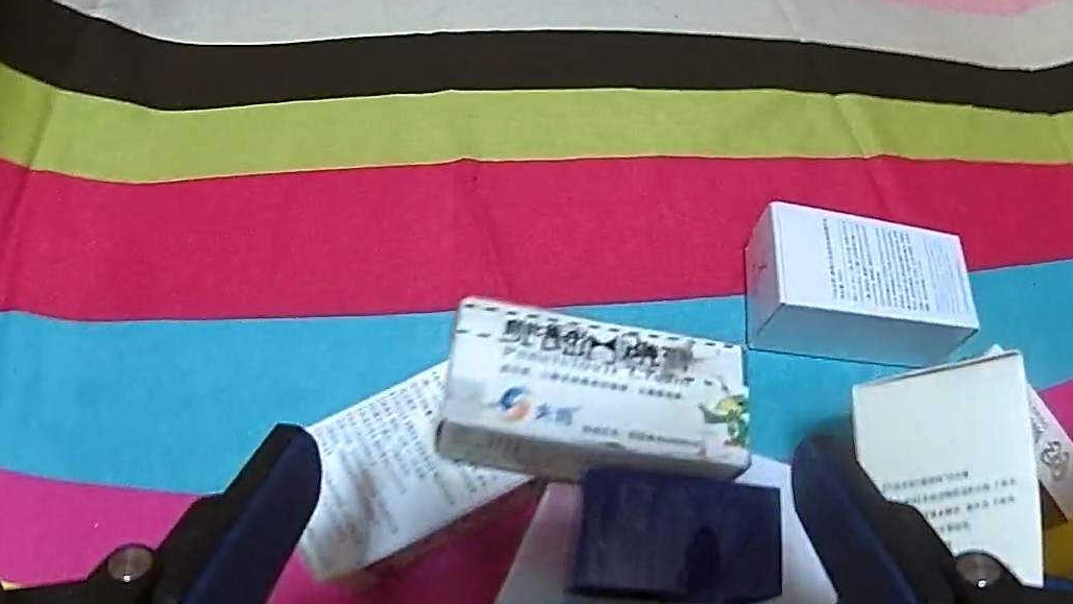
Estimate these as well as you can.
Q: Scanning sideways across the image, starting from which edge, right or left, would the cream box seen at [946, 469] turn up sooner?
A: right
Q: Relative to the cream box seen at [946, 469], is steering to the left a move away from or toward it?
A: away from
